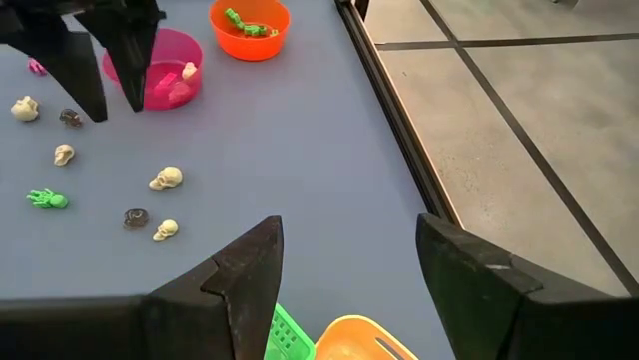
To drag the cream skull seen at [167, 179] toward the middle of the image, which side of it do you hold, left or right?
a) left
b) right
b
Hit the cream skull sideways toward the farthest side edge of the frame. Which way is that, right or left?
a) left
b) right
b
